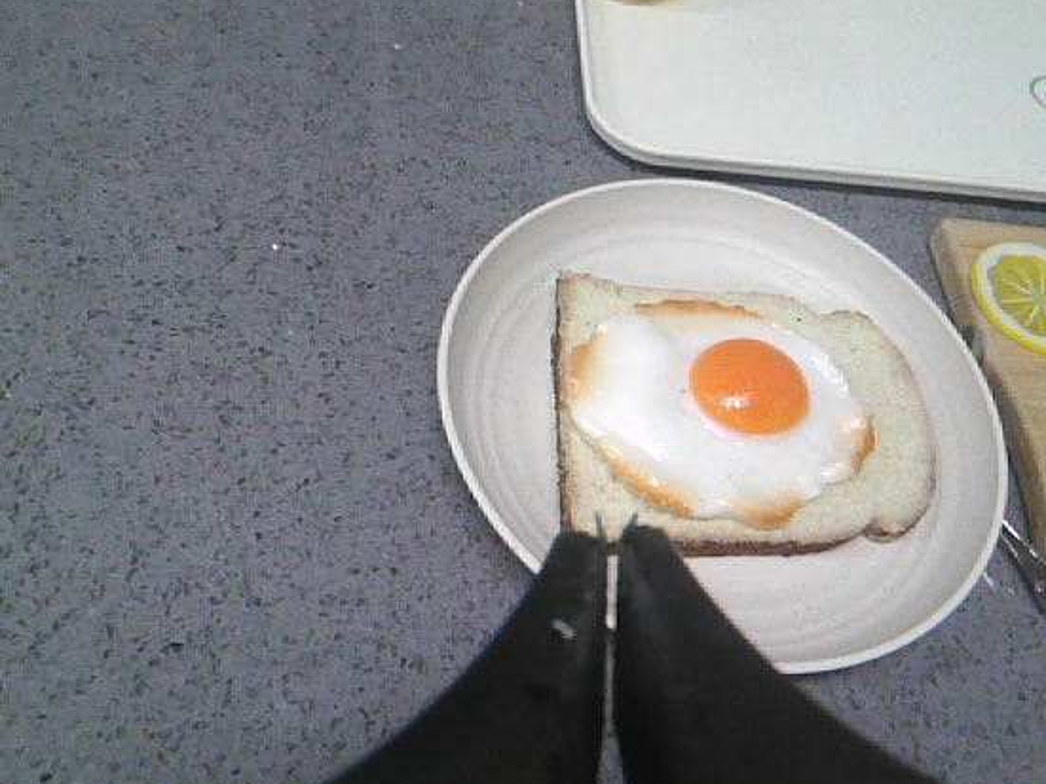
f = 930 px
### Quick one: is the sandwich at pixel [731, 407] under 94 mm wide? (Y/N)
N.

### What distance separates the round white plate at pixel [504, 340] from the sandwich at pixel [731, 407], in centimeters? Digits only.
9

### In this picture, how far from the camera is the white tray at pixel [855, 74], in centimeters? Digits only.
49

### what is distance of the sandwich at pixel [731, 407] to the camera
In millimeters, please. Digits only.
312

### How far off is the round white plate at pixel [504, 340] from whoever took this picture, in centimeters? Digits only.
33

